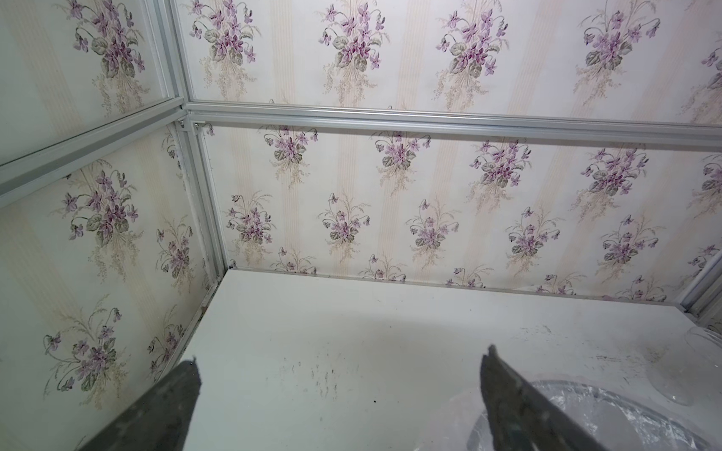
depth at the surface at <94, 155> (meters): 0.324
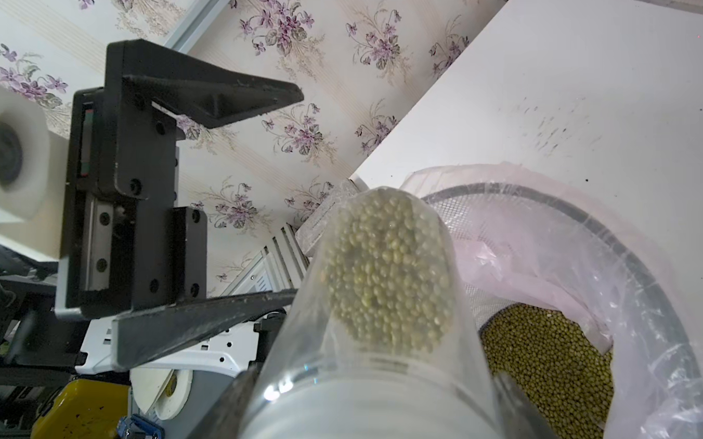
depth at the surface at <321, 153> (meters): 0.764
